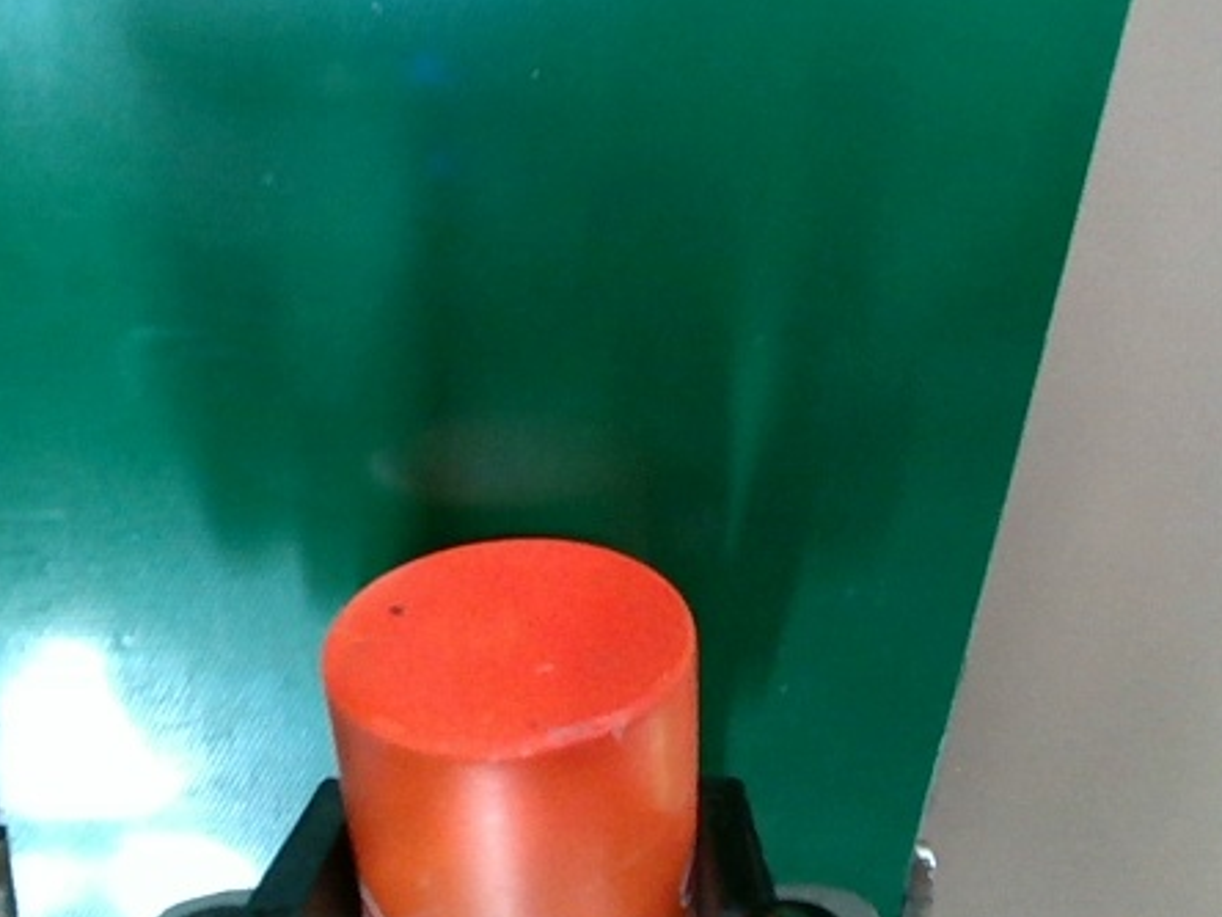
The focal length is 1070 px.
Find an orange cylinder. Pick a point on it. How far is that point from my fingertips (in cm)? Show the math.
Where the fingertips would meet: pixel (533, 834), depth ≈ 16.4 cm
Orange cylinder: pixel (510, 681), depth ≈ 12.1 cm
Forward = object depth − fingertip depth = 12.1 − 16.4 = -4.3 cm
Right of the fingertips ≈ 0.0 cm
Down from the fingertips ≈ -3.4 cm
Total distance = √(forward² + right² + down²) = √((-4.3)² + 0.0² + (-3.4)²) = 5.5 cm
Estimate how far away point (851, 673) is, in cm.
16.5
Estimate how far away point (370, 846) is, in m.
0.13
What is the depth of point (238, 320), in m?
0.14
